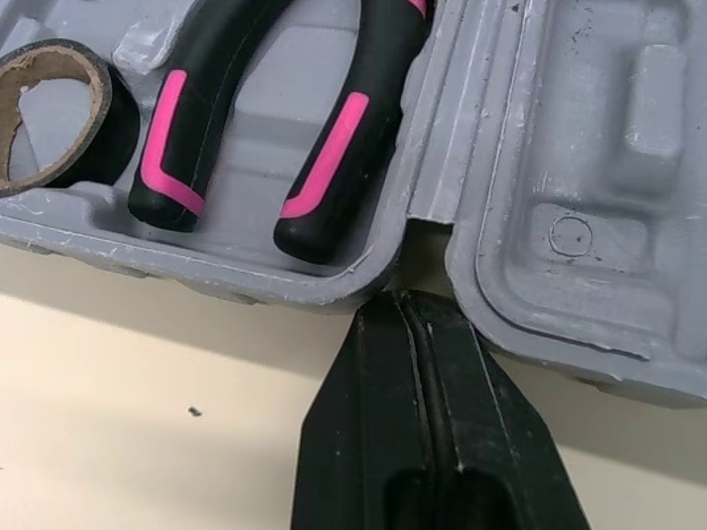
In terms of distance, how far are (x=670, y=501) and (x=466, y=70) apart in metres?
0.080

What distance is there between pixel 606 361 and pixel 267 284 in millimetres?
51

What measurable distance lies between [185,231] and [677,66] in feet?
0.327

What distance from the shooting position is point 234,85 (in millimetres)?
113

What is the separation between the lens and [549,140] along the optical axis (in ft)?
0.315

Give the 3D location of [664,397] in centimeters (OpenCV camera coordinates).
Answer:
(4.5, 1.9, 7.4)

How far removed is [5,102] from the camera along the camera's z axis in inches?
4.76

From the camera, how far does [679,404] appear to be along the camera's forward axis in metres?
0.076

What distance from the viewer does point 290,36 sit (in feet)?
0.387

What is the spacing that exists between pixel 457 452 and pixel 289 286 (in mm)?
38

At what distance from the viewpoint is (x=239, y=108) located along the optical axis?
4.48 inches

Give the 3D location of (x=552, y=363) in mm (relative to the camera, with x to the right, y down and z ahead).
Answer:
(28, 14, 72)

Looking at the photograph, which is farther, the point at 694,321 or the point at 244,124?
the point at 244,124

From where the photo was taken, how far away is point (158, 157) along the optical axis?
3.86 inches

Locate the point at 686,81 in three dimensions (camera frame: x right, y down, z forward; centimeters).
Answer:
(6.4, -3.6, 9.8)

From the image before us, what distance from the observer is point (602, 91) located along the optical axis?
97 mm

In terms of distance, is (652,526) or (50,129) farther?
(50,129)

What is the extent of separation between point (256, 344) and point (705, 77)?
102mm

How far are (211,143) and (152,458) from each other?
6.5cm

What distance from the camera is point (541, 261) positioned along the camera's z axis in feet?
0.289
